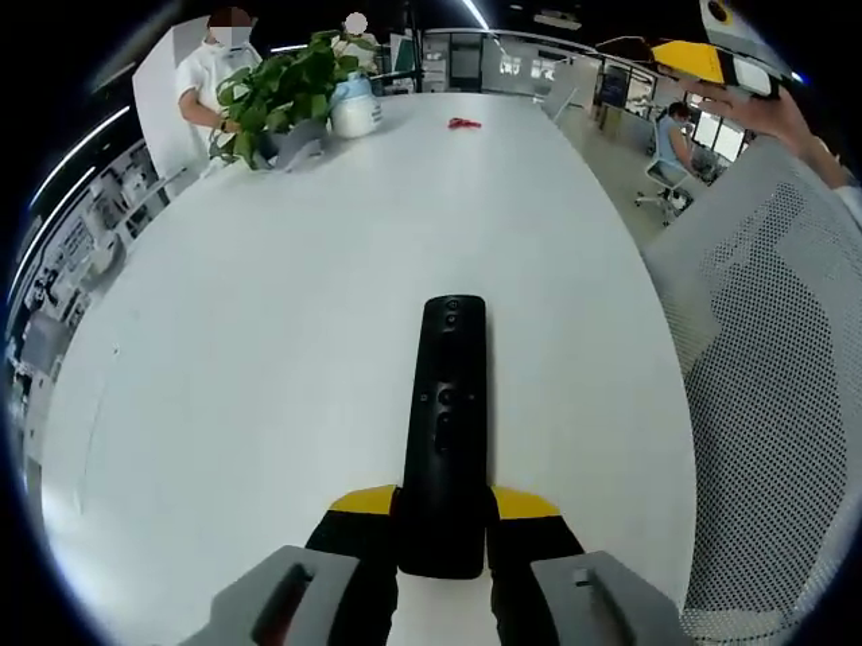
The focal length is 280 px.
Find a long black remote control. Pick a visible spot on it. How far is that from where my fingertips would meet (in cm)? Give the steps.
Where the fingertips would meet: at (439, 453), depth ≈ 12.4 cm
Long black remote control: at (441, 504), depth ≈ 9.8 cm
Forward = object depth - fingertip depth = 9.8 - 12.4 = -2.6 cm
Right of the fingertips ≈ 0.1 cm
Down from the fingertips ≈ 1.2 cm
Straight-line distance = √(forward² + right² + down²) = √((-2.6)² + 0.1² + 1.2²) = 2.9 cm
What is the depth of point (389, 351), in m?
0.170
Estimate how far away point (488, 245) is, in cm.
22.3
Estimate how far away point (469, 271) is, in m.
0.206
